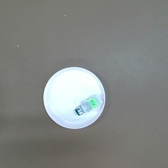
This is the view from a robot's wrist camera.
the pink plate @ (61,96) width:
184 mm
